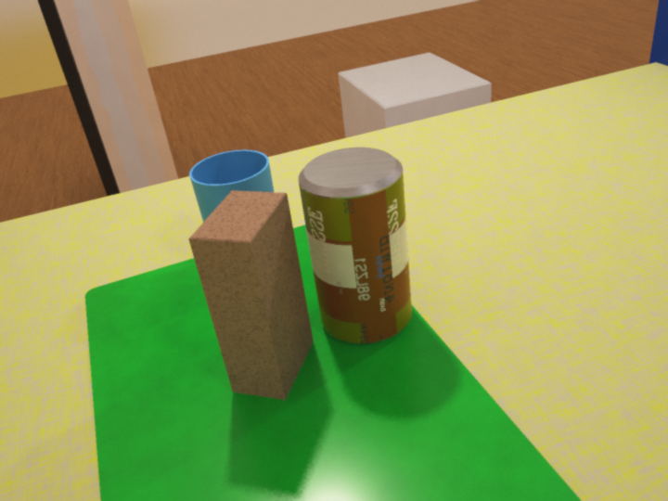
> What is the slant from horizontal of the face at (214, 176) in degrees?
89
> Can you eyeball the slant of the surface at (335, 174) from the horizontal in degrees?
0
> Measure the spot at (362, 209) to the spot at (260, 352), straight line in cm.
10.6
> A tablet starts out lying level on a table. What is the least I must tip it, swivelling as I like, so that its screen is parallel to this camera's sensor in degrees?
57
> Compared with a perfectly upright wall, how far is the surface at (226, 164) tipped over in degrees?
1
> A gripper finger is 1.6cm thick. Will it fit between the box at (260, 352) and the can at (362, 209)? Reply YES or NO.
NO
